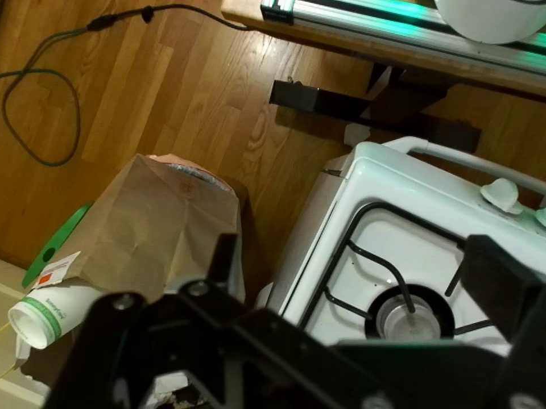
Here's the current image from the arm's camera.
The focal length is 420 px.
Q1. What's the range from the camera to the spot at (227, 194)? I need it in m. Just the number.
A1. 0.89

Q2. Find the depth of the spot at (0, 18). I need it in m. Just the number.
A2. 1.47

Q3. depth check: the spot at (425, 103) beyond the spot at (111, 123)? Answer yes or no.
A3. no

Q4. Is the distance from the camera to the spot at (8, 97) smaller than the distance from the camera to the spot at (468, 70)? Answer yes or no.
A4. no

Q5. From where this photo was taken, how far away is the spot at (28, 263)? I need it in m. Just the number.
A5. 1.56

